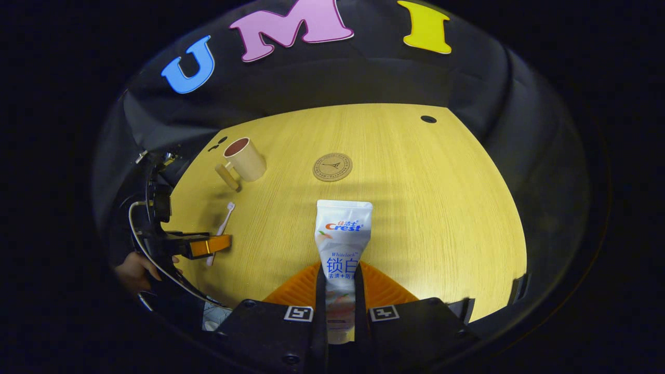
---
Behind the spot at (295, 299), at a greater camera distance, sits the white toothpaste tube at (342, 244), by 0.045 metres.
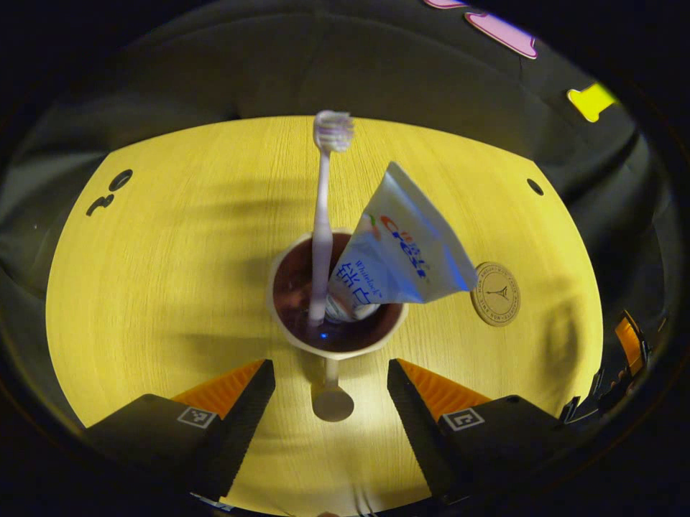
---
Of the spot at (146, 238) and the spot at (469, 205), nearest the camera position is the spot at (146, 238).
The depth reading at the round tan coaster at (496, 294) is 0.246 metres.
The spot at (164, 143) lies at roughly 0.278 metres from the camera.
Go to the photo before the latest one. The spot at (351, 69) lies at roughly 0.412 metres from the camera.
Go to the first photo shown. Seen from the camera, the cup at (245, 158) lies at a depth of 0.346 metres.
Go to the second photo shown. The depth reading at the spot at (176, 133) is 0.291 metres.
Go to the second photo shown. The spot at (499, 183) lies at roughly 0.355 metres from the camera.
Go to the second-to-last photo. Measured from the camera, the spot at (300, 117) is 0.580 metres away.
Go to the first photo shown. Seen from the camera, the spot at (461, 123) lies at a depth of 0.417 metres.
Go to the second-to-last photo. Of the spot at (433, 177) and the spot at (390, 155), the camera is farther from the spot at (390, 155).
